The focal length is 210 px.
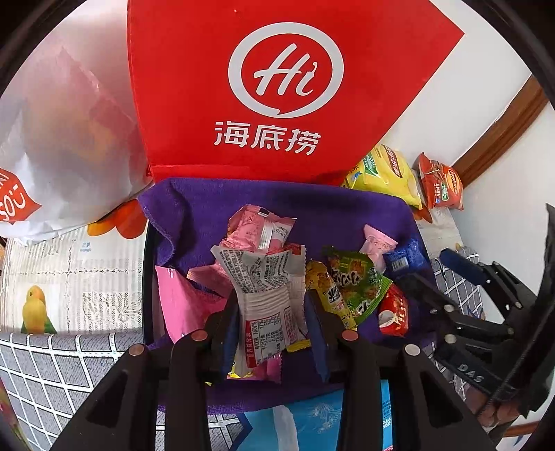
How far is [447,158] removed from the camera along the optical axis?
384 millimetres

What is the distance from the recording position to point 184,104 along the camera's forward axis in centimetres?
12.6

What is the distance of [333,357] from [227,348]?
0.040 m

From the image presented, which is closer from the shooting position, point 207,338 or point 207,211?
point 207,338

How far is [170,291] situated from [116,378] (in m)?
0.073

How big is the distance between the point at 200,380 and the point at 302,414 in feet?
0.360

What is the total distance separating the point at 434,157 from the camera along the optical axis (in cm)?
38.1

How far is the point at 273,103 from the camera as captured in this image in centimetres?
14.1

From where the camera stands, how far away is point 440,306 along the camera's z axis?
114mm

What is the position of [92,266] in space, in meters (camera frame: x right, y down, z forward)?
(-0.190, 0.027, 0.163)

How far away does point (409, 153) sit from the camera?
36.6 cm

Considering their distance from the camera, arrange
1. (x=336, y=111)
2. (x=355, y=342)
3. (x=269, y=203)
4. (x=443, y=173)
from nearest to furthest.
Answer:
(x=355, y=342) → (x=336, y=111) → (x=269, y=203) → (x=443, y=173)

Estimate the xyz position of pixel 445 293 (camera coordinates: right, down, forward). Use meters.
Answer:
(0.292, 0.088, 0.267)

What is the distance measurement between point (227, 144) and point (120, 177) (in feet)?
0.388

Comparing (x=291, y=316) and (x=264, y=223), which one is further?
(x=264, y=223)

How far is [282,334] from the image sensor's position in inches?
4.47

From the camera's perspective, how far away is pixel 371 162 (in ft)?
0.883
